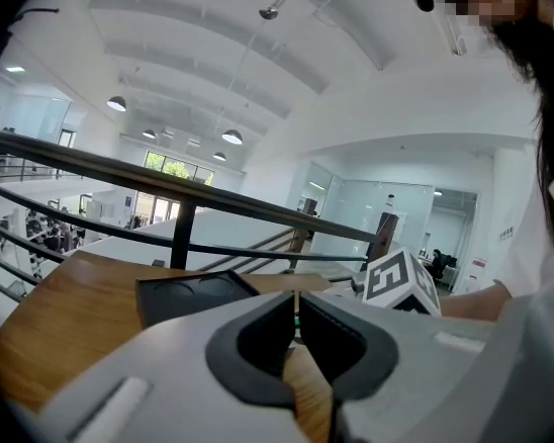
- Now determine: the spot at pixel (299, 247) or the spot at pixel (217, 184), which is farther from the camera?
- The spot at pixel (217, 184).
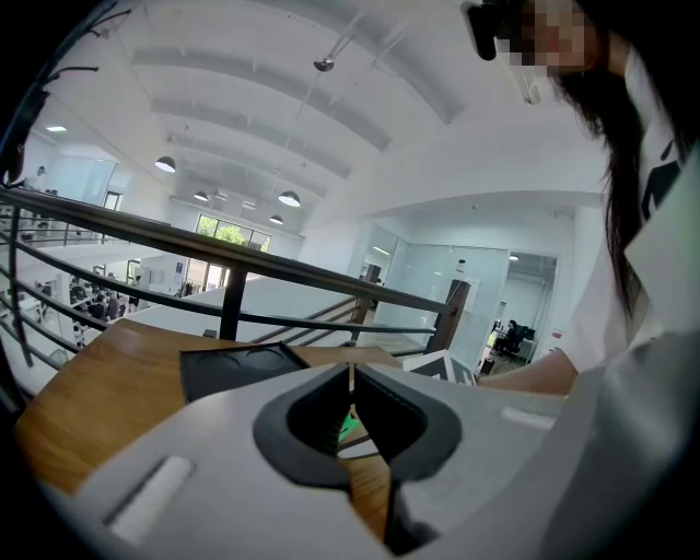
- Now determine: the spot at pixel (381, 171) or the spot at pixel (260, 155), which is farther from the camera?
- The spot at pixel (260, 155).
